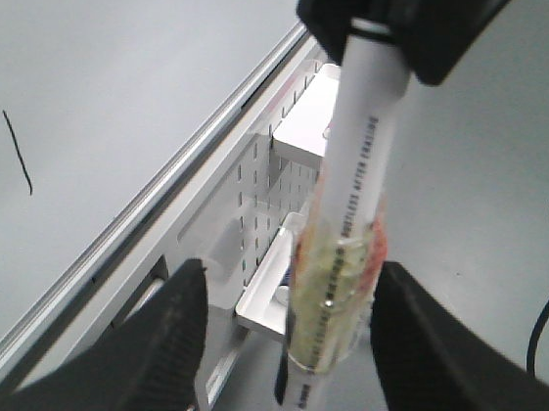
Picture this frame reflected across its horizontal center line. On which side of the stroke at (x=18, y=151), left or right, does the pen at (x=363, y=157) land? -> right
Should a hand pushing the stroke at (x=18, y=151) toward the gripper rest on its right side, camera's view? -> no
